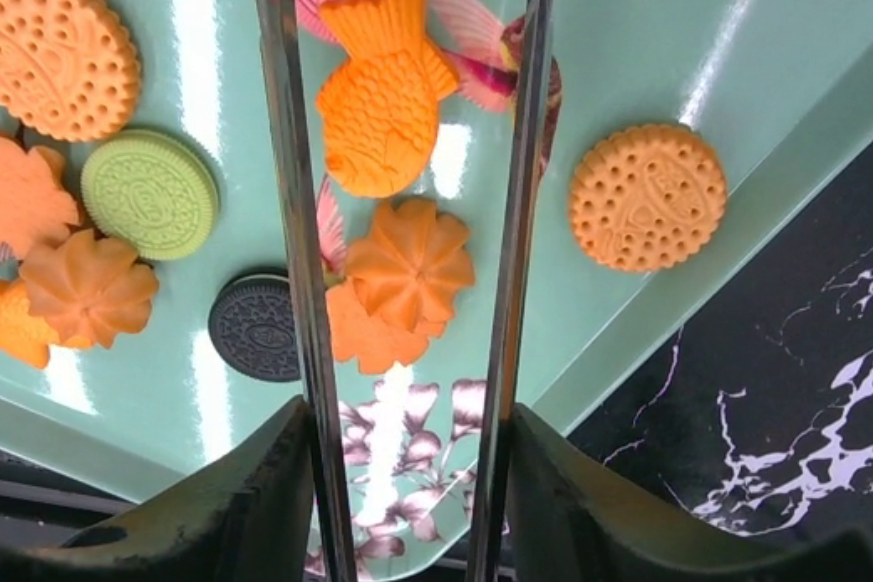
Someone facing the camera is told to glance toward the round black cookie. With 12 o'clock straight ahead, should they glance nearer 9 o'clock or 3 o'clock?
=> 3 o'clock
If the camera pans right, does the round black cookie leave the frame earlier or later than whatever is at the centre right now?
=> earlier
